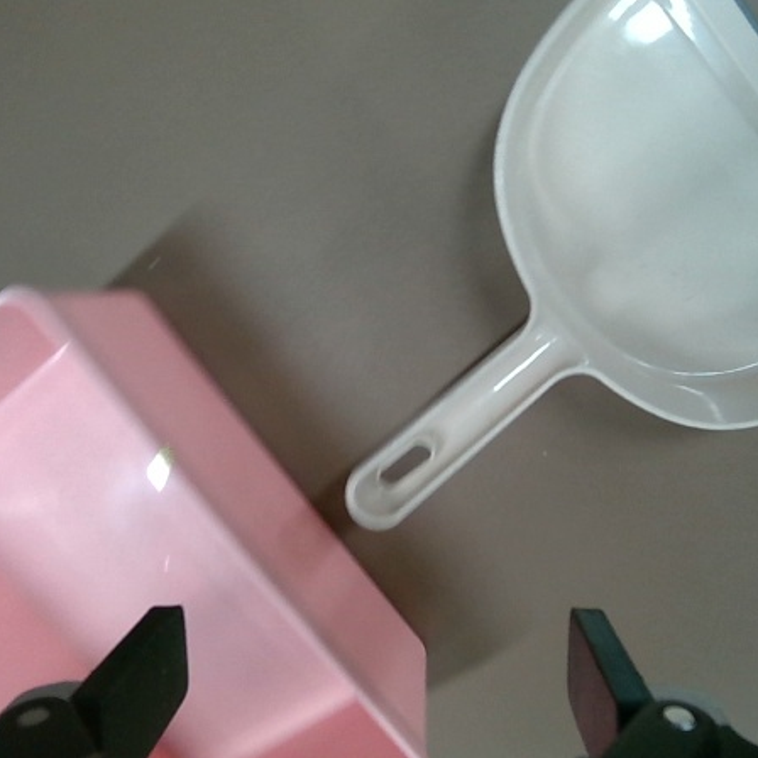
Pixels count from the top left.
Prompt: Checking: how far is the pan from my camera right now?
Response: 34.6 cm

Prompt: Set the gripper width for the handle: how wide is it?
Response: 3.4 cm

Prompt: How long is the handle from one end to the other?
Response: 14.0 cm

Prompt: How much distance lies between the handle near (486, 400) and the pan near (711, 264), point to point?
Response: 14.2 cm

